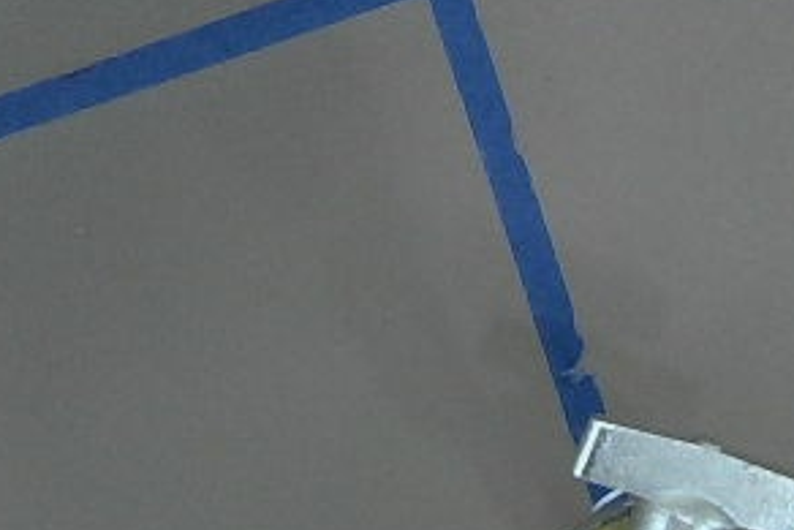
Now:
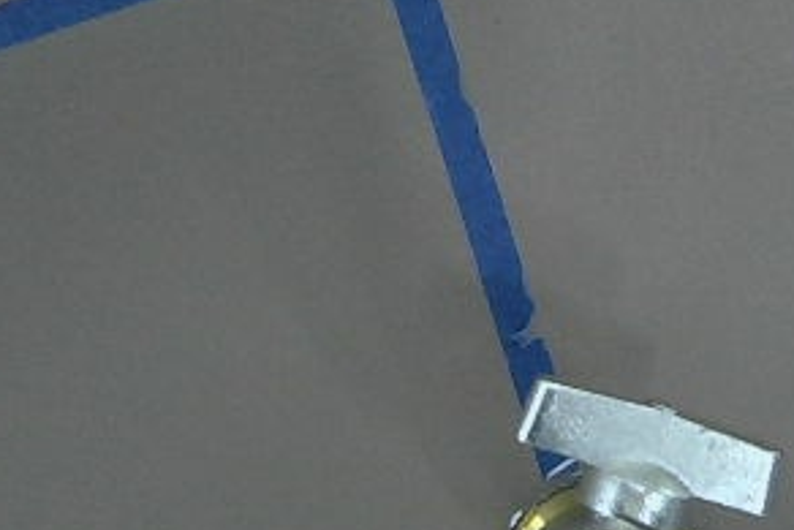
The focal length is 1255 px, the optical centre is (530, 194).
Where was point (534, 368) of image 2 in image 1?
[585, 404]
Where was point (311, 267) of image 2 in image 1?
[375, 310]
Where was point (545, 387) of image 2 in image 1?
[598, 426]
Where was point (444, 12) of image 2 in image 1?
[498, 71]
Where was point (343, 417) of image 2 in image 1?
[407, 450]
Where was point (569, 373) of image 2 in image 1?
[620, 411]
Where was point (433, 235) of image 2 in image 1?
[489, 279]
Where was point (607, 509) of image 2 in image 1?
out of view
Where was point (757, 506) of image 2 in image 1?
out of view
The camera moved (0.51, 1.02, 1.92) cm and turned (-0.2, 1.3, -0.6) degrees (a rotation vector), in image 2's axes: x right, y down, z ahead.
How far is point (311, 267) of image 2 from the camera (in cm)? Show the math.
In image 1: (375, 310)
Lens distortion: small
With the camera's turn undone = (375, 310) rotated by (0.2, -1.3, 0.6) degrees = (345, 304)
Disparity in y = 304 − 267 = 37 px
Pixels from centre = 304 − 194 = 110 px
Depth = (focal length × move down − pixels from centre × move ahead) ÷ disparity = (1255 × 1.02 − 110 × 1.92) ÷ 37 = (1280.1 − 211.2) ÷ 37 = 1068.9 ÷ 37 = 28.9 cm
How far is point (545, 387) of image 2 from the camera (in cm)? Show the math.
In image 1: (598, 426)
Lens distortion: small
With the camera's turn undone = (598, 426) rotated by (0.2, -1.3, 0.6) degrees = (567, 422)
Disparity in y = 422 − 387 = 35 px
Pixels from centre = 422 − 194 = 228 px
Depth = (focal length × move down − pixels from centre × move ahead) ÷ disparity = (1255 × 1.02 − 228 × 1.92) ÷ 35 = (1280.1 − 437.76) ÷ 35 = 842.34 ÷ 35 = 24.1 cm
